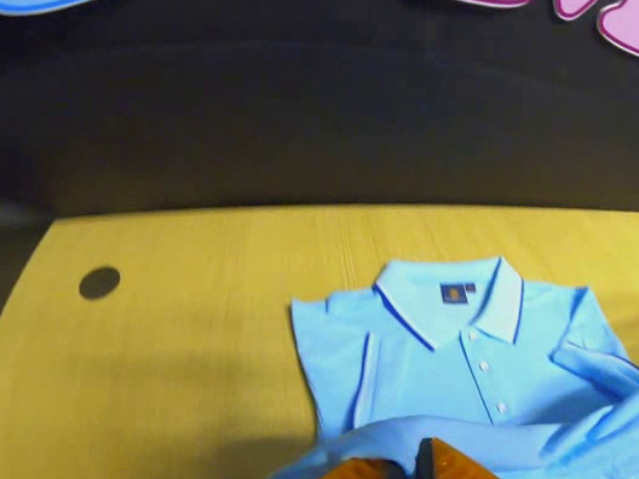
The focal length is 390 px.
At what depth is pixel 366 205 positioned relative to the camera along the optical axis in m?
0.526

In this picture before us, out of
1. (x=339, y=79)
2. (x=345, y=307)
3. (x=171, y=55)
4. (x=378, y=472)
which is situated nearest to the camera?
(x=378, y=472)

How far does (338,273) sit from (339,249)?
0.045 meters

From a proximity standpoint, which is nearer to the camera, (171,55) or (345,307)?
(171,55)

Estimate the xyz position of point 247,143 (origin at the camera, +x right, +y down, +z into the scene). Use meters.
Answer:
(-0.079, -0.113, 0.390)

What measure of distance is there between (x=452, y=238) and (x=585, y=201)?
0.826ft

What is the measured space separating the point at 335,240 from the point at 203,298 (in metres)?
0.179

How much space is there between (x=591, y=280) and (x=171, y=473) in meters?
0.533

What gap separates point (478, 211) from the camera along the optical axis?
536 mm

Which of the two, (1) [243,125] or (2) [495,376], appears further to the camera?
(1) [243,125]

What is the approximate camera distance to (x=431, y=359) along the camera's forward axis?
32.6 cm

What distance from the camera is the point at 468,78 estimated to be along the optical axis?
324mm

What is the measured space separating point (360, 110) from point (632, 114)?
34.5 centimetres

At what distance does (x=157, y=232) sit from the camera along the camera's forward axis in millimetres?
494

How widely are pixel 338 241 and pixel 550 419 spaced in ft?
1.079

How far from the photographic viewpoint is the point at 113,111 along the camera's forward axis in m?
0.326

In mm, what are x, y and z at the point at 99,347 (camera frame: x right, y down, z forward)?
(-236, 116, 342)

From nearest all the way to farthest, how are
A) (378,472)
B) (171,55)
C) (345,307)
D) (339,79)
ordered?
(378,472) → (171,55) → (339,79) → (345,307)

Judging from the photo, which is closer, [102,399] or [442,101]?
[102,399]

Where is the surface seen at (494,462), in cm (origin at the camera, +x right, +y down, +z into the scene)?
(7.3, 11.5, 13.4)

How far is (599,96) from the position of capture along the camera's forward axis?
329 millimetres

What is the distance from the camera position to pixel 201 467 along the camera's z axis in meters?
0.243

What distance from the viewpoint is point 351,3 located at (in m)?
0.261
